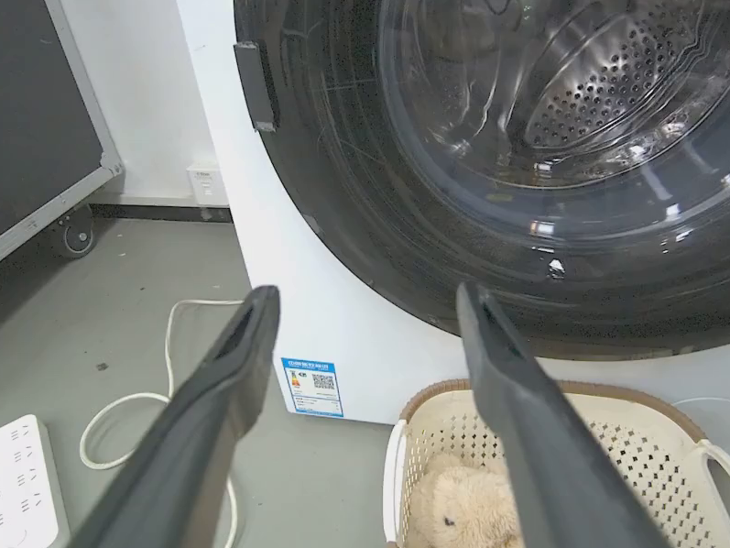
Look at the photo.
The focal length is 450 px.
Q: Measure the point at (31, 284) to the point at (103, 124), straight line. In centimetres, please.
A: approximately 39.6 cm
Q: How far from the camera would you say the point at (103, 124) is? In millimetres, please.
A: approximately 1035 mm
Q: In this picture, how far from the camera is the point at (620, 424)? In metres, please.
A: approximately 0.465 m
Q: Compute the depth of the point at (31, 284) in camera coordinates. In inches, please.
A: approximately 39.7 in
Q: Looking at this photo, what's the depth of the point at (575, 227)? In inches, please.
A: approximately 15.0 in
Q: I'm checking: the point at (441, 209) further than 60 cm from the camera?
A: nope
